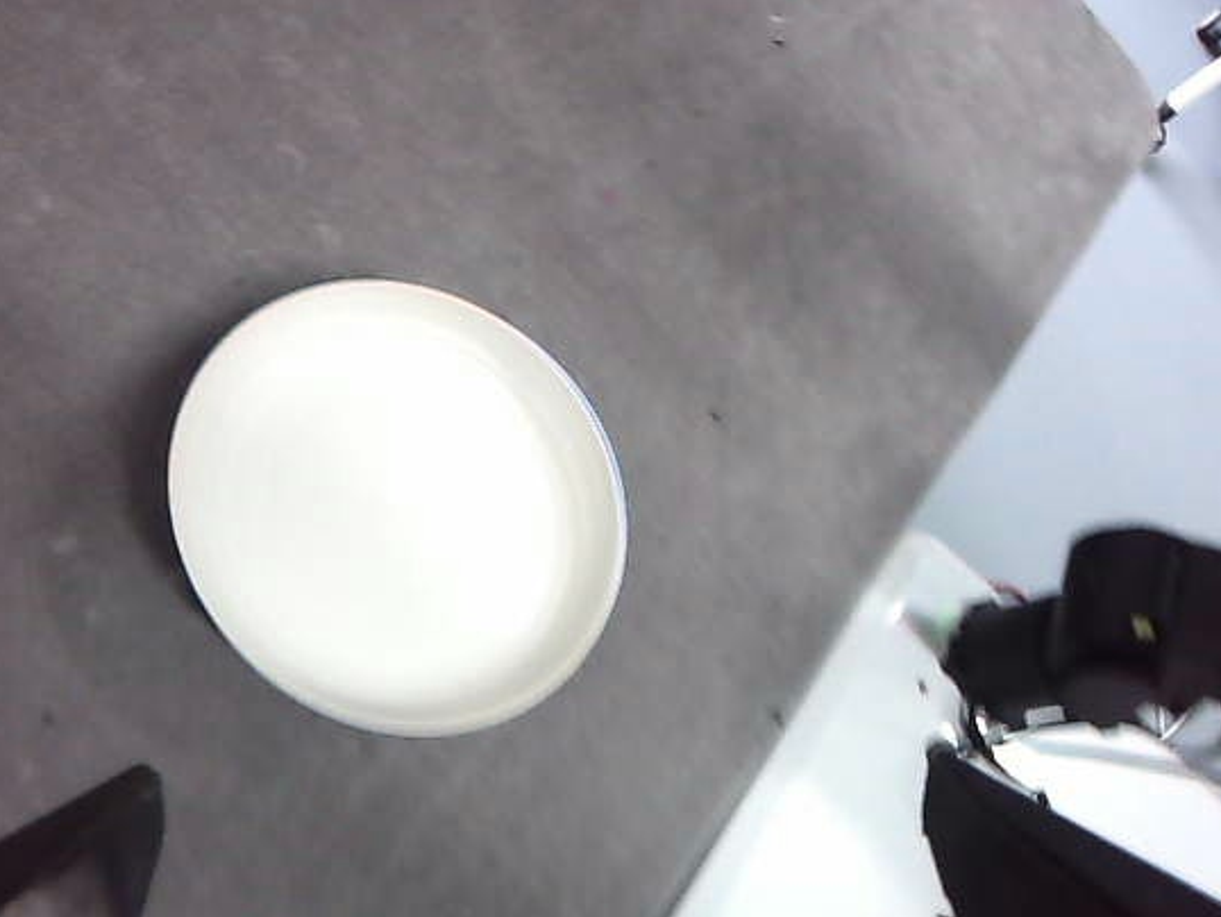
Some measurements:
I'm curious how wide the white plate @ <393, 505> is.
8.1 inches
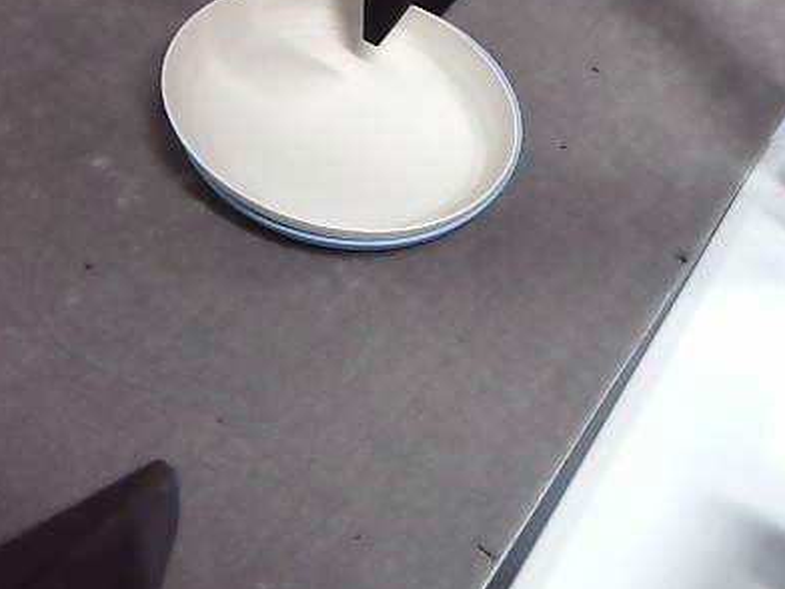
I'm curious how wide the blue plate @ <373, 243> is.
8.2 inches
